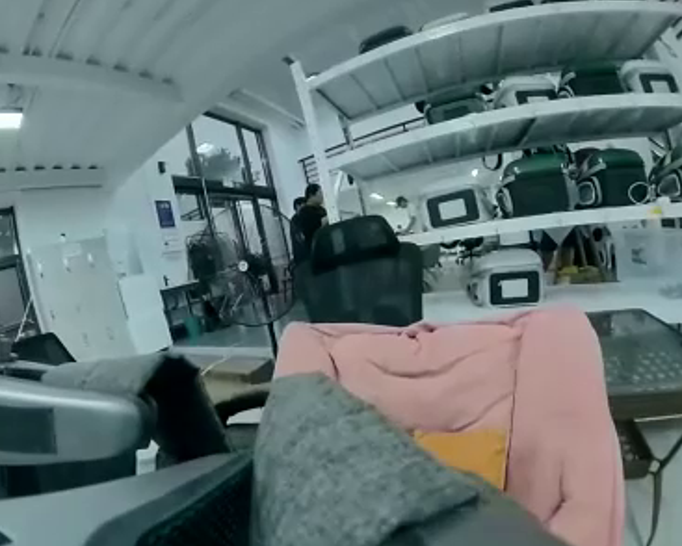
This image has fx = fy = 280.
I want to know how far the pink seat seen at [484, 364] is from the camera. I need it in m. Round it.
0.5

